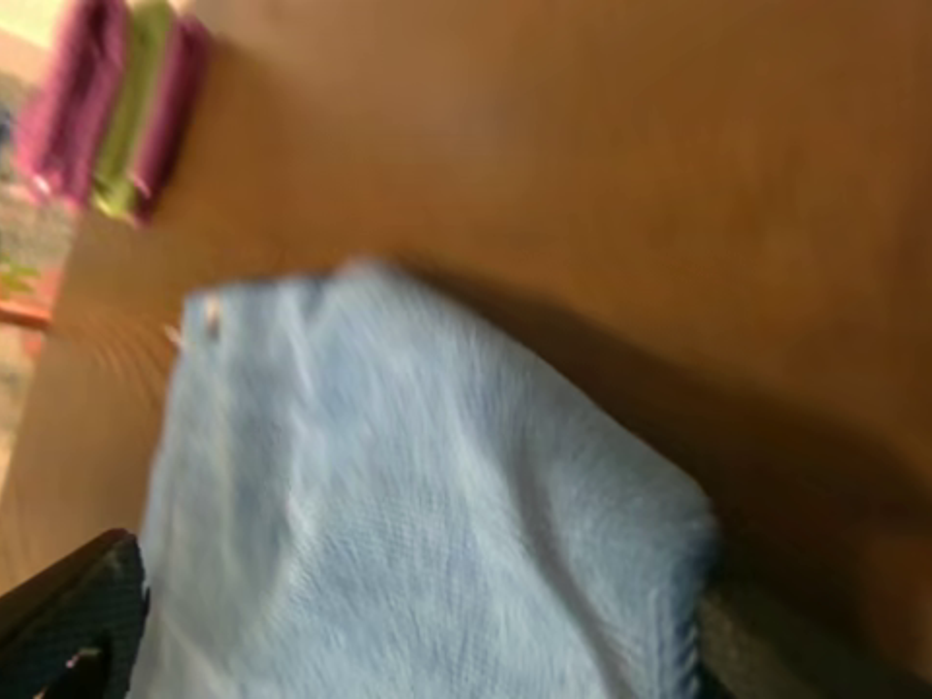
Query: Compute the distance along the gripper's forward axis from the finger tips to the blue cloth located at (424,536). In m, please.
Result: 0.045 metres
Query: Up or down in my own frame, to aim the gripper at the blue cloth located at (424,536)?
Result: down
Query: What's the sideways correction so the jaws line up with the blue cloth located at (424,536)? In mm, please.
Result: 11 millimetres to the right
